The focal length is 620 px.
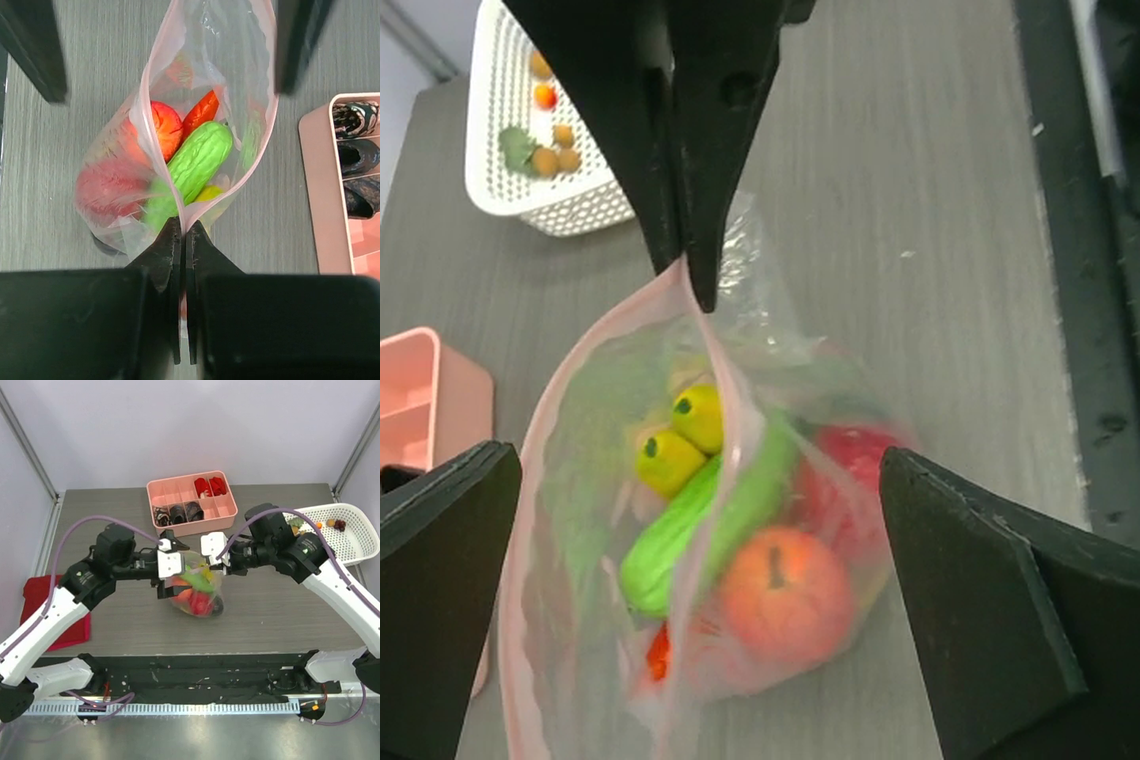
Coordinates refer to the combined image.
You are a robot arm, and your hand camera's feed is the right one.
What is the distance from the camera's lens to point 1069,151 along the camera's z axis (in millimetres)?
480

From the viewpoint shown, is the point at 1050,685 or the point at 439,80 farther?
the point at 439,80

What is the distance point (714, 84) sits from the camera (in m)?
0.12

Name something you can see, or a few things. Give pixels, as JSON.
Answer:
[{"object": "food", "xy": [711, 523]}]

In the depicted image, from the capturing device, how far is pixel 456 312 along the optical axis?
61.7 cm

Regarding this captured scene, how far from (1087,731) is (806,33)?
63.6cm

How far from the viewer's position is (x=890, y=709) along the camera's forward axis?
38.1 cm

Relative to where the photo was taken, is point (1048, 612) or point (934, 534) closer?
point (1048, 612)

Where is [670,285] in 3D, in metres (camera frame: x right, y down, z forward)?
(-0.025, -0.026, 0.170)

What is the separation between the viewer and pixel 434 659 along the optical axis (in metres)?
0.10

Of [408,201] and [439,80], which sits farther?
[439,80]

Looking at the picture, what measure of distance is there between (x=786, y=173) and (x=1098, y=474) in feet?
1.10

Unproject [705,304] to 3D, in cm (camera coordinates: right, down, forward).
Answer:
(-1.6, -2.2, 18.2)

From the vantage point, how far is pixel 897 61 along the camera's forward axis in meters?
0.55

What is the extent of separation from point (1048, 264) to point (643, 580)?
34.5 centimetres

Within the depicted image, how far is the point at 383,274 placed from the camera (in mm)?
678

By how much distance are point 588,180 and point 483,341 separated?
20.5cm

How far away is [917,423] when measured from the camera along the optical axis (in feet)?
1.43
